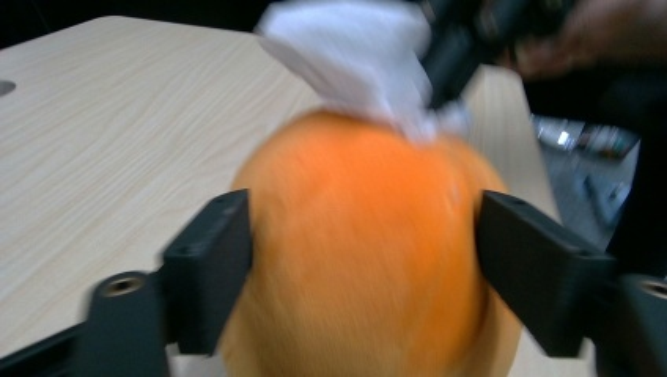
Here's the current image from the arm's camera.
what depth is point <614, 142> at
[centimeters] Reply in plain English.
Point <614, 142> sits 149.3 centimeters from the camera.

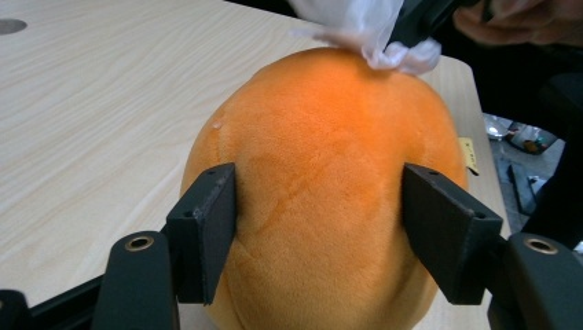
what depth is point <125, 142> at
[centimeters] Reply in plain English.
Point <125, 142> sits 21.7 centimeters from the camera.

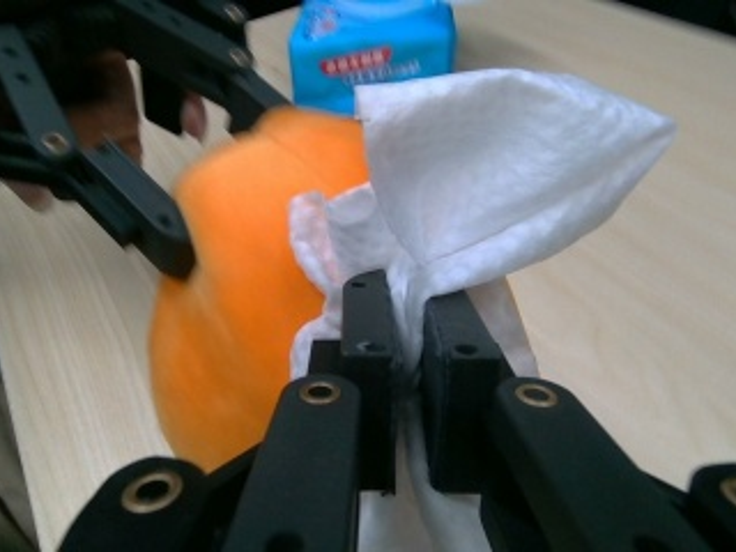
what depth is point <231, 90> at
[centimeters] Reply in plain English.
Point <231, 90> sits 16.5 centimeters from the camera.

